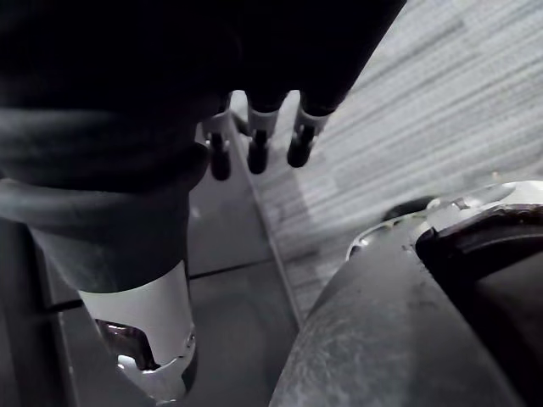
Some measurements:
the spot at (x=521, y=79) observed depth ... 16.8 in.
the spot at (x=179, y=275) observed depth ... 3.0 in.
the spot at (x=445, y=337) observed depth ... 2.5 in.
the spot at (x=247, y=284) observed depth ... 14.1 in.
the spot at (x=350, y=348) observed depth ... 3.0 in.
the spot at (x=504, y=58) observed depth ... 17.3 in.
